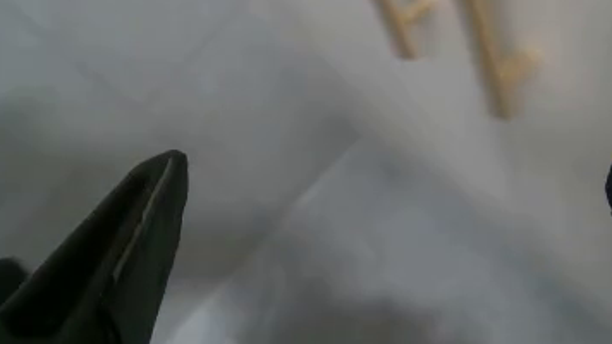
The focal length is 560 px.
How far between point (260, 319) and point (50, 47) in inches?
23.42

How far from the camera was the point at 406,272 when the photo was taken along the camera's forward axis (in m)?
0.912

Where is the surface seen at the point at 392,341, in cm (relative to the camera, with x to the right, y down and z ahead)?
(14.2, 27.4, 88.7)

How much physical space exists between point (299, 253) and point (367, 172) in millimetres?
196

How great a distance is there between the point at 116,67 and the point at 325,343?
55.2cm

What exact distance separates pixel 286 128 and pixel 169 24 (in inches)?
10.84

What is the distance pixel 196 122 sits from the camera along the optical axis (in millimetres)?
850

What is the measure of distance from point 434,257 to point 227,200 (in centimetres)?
35.9

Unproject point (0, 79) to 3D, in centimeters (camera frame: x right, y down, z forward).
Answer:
(-34.8, -10.5, 67.6)

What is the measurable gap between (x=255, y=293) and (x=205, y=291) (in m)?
0.094

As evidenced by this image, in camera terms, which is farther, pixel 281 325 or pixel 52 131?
pixel 281 325

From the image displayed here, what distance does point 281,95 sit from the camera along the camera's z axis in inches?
35.58

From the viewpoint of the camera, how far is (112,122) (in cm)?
77.2

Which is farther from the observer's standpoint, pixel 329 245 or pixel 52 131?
pixel 329 245

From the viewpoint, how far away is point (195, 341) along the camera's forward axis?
1115 mm

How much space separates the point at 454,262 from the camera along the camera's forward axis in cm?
87.2

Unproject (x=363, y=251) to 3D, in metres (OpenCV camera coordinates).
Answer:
(0.102, 0.140, 0.970)

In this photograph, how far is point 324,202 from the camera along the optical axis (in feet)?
3.443

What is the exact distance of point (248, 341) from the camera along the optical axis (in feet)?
3.417

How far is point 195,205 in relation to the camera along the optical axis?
37.01 inches

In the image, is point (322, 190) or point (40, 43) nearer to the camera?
point (40, 43)
